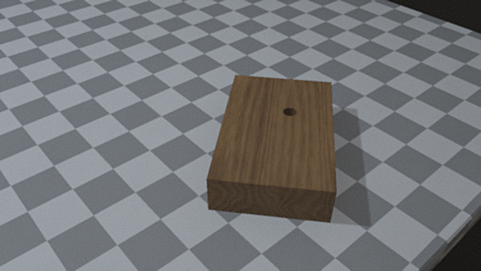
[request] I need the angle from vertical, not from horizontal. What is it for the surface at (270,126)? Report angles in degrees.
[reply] 90°.
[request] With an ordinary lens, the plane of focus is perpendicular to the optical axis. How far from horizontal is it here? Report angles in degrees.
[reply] 51°.
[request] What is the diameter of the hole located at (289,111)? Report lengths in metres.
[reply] 0.014 meters.
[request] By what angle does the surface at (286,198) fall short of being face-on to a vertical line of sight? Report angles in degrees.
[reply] 90°.
